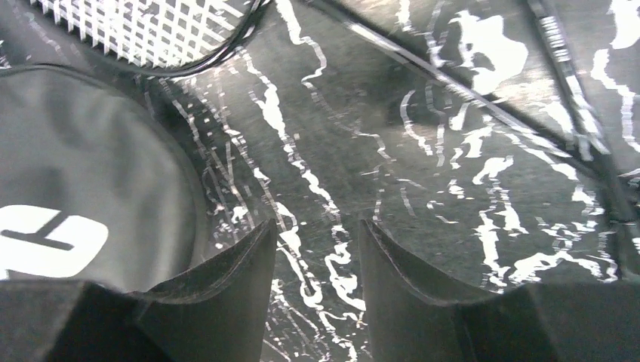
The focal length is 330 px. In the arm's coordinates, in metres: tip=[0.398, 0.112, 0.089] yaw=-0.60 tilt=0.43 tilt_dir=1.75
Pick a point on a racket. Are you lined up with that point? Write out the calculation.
Racket: at (163, 38)
Going straight down, the gripper lands at: (354, 156)
Error right in the picture ≈ -0.124 m
Error up in the picture ≈ 0.065 m
Picture right, in the arm's axes = (cos(yaw), sin(yaw)) = (cos(-0.60), sin(-0.60)) = (0.825, -0.565)
Picture up, in the arm's axes = (-sin(yaw), cos(yaw)) = (0.565, 0.825)
Move = error right · picture right + error up · picture up = -0.124 · (0.825, -0.565) + 0.065 · (0.565, 0.825) = (-0.066, 0.124) m
Target = tip + move = (0.398, 0.112) + (-0.066, 0.124) = (0.332, 0.236) m
Distance to move = √((-0.066)² + 0.124²) = 0.140 m
Lined up (within 0.02 m)? 0.140 ≥ 0.02, so no
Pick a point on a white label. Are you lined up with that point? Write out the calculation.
White label: at (29, 258)
Going straight down, the gripper lands at: (354, 156)
Error right in the picture ≈ -0.194 m
Error up in the picture ≈ -0.060 m
Picture right, in the arm's axes = (cos(yaw), sin(yaw)) = (cos(-0.60), sin(-0.60)) = (0.825, -0.565)
Picture up, in the arm's axes = (-sin(yaw), cos(yaw)) = (0.565, 0.825)
Move = error right · picture right + error up · picture up = -0.194 · (0.825, -0.565) + (-0.060) · (0.565, 0.825) = (-0.194, 0.060) m
Target = tip + move = (0.398, 0.112) + (-0.194, 0.060) = (0.204, 0.172) m
Distance to move = √((-0.194)² + 0.060²) = 0.203 m
Lined up (within 0.02 m)? 0.203 ≥ 0.02, so no
